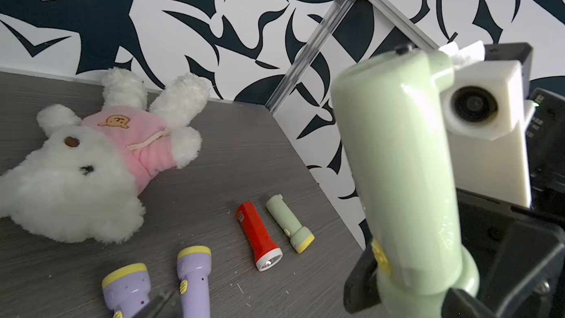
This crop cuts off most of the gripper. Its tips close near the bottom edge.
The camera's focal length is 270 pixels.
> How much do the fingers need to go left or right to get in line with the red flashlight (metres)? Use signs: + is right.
-0.067
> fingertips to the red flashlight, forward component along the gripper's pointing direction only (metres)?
0.286
